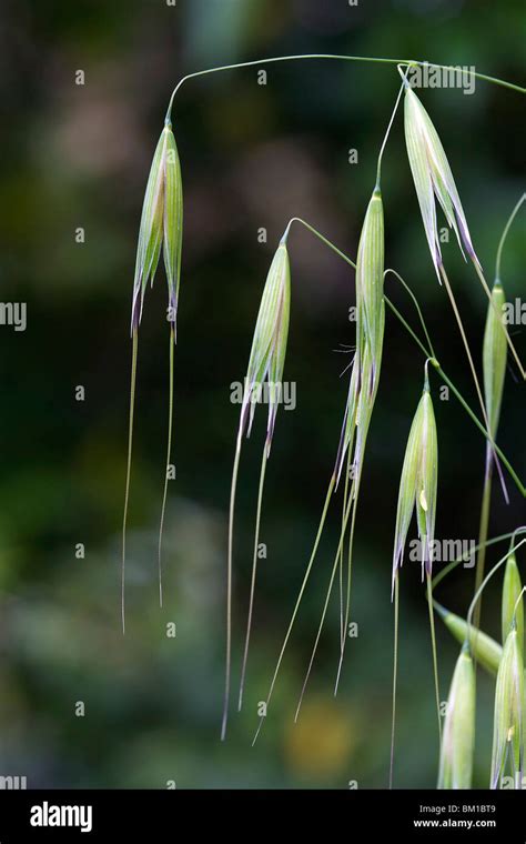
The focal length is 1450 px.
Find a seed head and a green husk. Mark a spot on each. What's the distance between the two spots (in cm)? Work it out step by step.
Seed head: at (366, 335), depth ~ 15.9 cm
Green husk: at (417, 483), depth ~ 16.8 cm
Difference across the image ~ 1.8 cm
Depth difference = 16.8 - 15.9 = 0.9 cm
Total distance = sqrt(difference across the image**2 + depth difference**2) = sqrt(1.8**2 + 0.9**2) = 2.0 cm
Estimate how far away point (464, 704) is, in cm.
16.2
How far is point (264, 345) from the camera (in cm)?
16.6
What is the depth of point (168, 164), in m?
0.17
